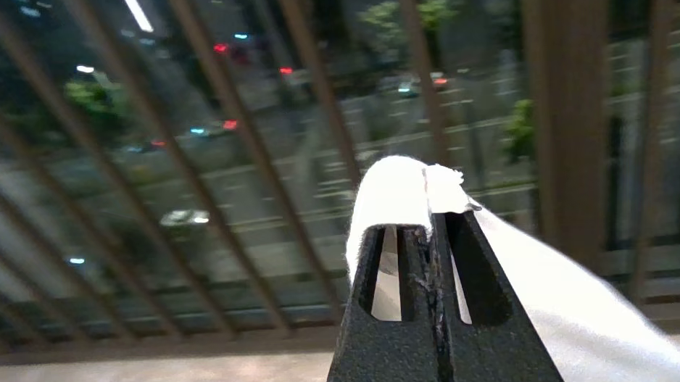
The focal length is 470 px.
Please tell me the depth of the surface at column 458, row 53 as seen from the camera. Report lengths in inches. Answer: 21.4
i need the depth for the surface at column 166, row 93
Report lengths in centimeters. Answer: 66.1
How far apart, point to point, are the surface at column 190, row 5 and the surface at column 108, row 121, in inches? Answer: 9.8
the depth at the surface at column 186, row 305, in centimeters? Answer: 100.6
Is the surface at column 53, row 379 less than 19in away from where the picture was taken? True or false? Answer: False
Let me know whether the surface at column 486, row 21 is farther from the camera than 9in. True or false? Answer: True
